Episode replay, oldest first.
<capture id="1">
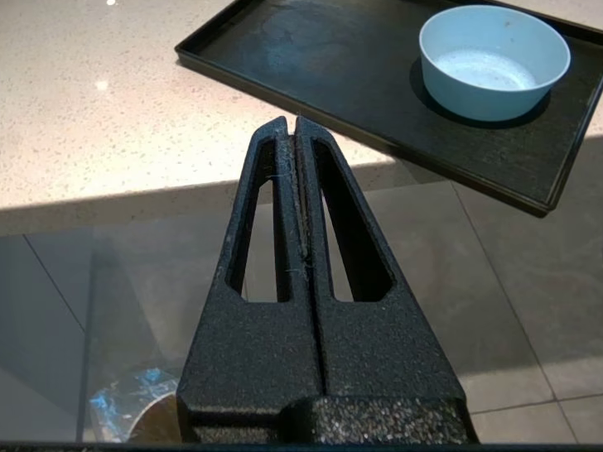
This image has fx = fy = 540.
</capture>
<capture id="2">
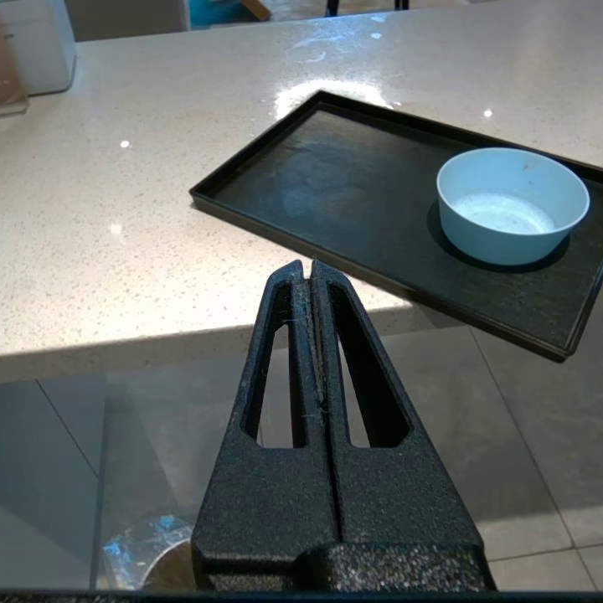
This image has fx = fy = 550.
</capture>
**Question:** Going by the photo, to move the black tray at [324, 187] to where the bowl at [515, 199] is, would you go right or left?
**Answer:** right

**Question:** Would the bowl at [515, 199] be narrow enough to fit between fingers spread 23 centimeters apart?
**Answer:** yes

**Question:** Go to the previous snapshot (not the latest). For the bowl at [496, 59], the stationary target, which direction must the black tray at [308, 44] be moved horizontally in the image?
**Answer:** right

